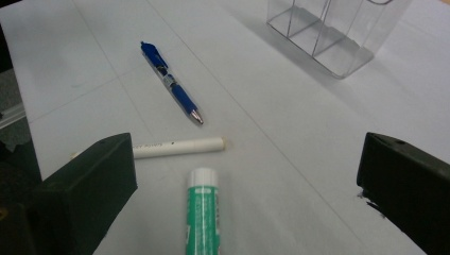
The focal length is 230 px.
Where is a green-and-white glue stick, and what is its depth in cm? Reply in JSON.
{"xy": [202, 231], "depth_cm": 16.2}
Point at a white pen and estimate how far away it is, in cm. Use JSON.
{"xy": [205, 145], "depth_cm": 21.1}
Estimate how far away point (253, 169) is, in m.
0.207
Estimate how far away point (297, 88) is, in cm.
24.6
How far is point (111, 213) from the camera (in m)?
0.074
